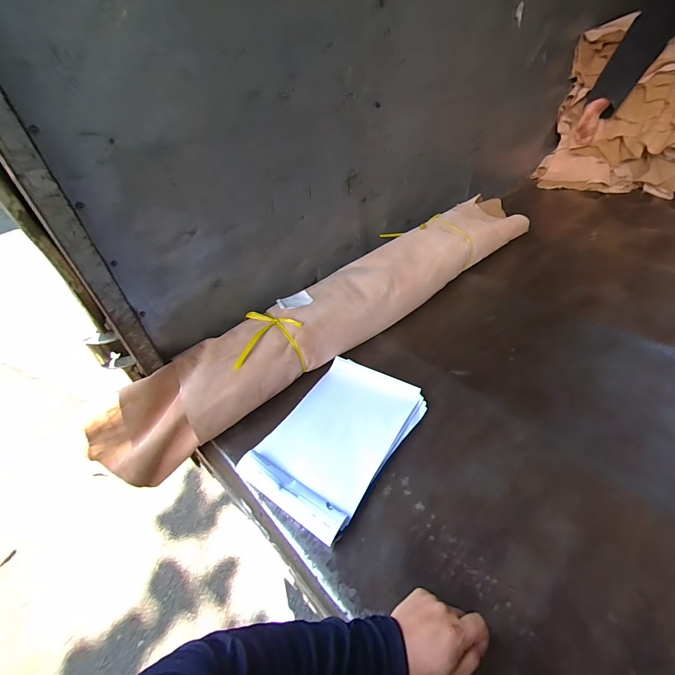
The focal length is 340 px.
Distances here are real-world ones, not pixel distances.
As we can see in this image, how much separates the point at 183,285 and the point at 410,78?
2.391ft

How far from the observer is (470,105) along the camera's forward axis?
101.7cm

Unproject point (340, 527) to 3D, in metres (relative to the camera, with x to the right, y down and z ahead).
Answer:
(0.006, 0.277, 0.515)

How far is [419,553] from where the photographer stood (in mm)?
506

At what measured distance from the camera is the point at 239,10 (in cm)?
53.2

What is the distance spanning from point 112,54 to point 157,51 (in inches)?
2.40

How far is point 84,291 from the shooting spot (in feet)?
1.868

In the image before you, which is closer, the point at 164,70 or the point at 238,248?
the point at 164,70

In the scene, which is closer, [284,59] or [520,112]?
[284,59]

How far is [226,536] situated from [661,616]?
46.49 inches

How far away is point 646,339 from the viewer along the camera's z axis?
2.478 feet

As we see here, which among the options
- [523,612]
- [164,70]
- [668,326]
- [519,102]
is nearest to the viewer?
[523,612]

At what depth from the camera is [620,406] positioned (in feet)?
2.071

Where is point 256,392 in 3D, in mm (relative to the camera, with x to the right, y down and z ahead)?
(-154, 104, 671)

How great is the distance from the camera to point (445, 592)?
1.541ft

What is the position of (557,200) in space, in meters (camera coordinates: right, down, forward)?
(0.947, -0.590, 1.408)

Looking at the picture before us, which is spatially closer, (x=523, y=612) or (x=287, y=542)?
(x=523, y=612)

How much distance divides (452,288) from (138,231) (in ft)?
2.458

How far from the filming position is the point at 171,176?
588 millimetres

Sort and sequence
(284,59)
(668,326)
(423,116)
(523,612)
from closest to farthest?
(523,612) < (284,59) < (668,326) < (423,116)

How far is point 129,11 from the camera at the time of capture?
1.506ft

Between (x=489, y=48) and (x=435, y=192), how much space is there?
16.36 inches

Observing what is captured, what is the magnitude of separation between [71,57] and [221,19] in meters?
0.225
